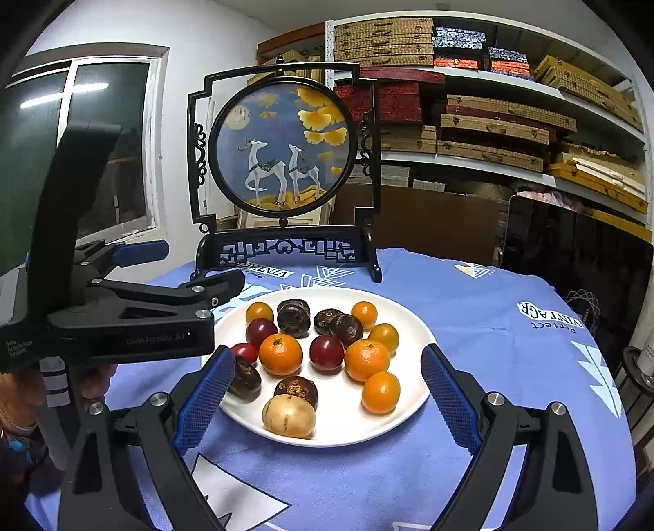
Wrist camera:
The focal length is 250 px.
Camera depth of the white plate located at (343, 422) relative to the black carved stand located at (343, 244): closer.
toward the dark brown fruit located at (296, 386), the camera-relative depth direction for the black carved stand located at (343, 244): closer
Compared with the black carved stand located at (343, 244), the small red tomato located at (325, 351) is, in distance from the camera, closer.
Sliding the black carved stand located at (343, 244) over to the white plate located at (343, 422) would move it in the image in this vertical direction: down.
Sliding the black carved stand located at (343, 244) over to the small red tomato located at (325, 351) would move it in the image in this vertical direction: down.
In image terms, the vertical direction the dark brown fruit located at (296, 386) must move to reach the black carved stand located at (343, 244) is up.
